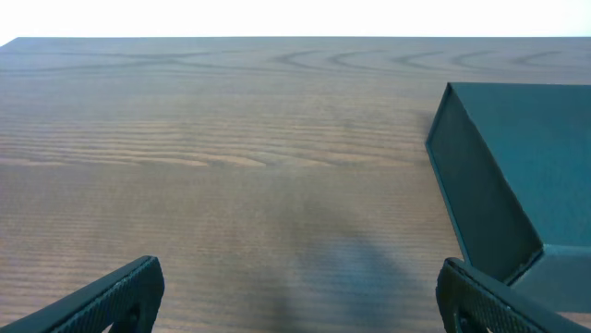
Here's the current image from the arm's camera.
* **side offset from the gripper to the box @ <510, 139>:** right 16.0 cm
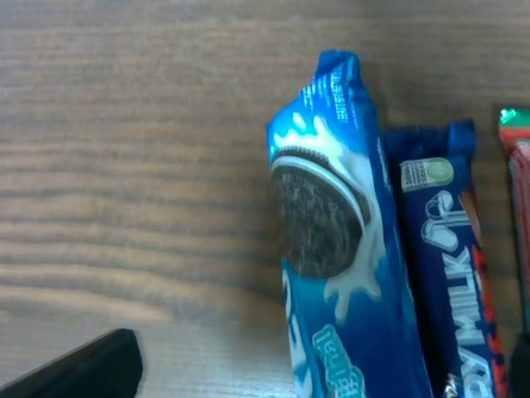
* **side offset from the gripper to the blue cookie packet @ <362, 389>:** right 1.2 cm
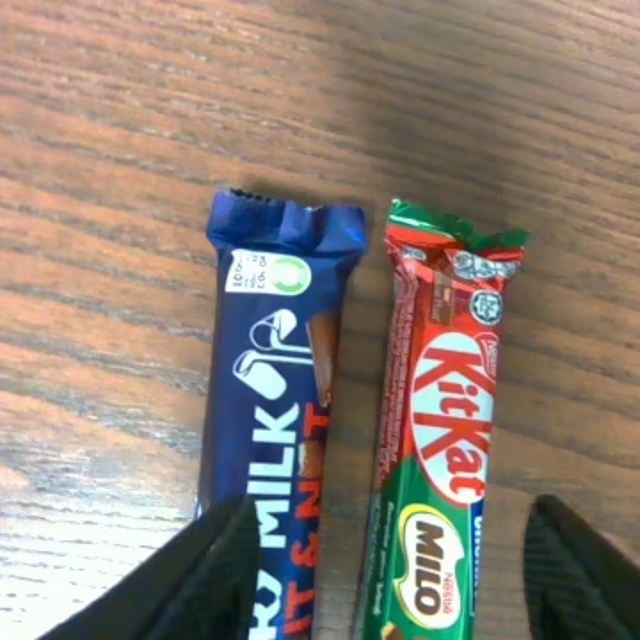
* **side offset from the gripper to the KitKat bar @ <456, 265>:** right 1.9 cm
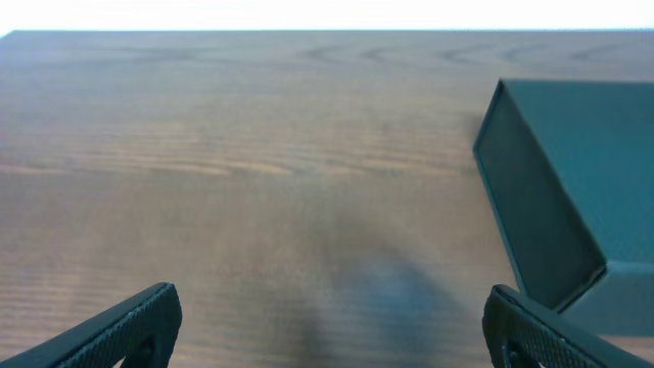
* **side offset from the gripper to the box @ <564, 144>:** right 15.6 cm
